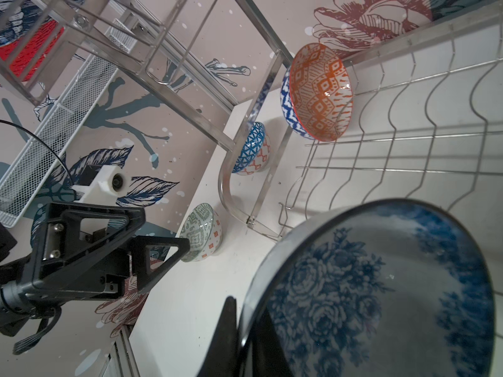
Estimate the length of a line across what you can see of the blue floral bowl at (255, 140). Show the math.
Actual span ~ 10.2 cm
Edge pixels: (241, 170), (262, 123)
Apparent span = sqrt((262 - 241)**2 + (170 - 123)**2) = 51 px
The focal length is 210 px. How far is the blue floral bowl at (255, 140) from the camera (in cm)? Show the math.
Distance from the camera = focal length * actual span / apparent span = 210 * 10.2 / 51 = 42.0 cm
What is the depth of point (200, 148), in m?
0.72
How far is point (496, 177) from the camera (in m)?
0.20
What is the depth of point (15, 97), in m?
0.45
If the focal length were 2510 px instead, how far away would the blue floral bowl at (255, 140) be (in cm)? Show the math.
Distance from the camera = focal length * actual span / apparent span = 2510 * 10.2 / 51 = 502.0 cm
